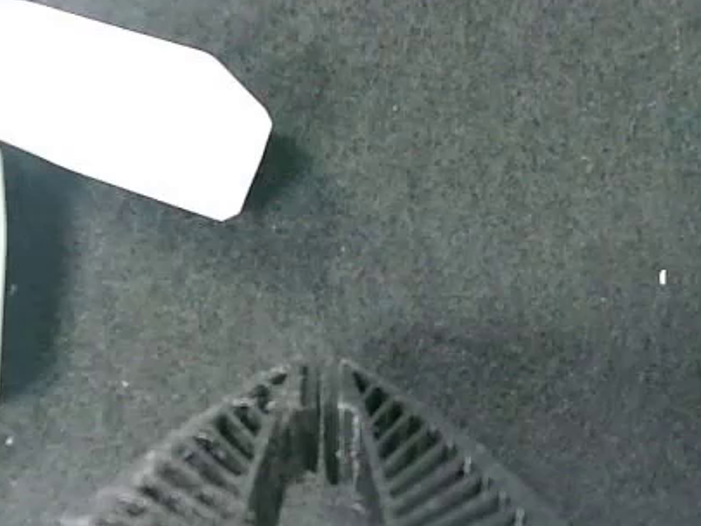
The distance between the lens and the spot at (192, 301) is 6 inches.
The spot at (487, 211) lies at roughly 6 inches from the camera.
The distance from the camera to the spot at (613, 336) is 6 inches.
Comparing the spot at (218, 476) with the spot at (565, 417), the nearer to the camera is the spot at (218, 476).
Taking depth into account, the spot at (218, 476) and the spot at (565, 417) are 3 inches apart.
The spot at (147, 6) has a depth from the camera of 6 inches.
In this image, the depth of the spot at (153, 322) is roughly 6 inches.
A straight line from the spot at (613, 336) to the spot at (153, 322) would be 4 inches long.
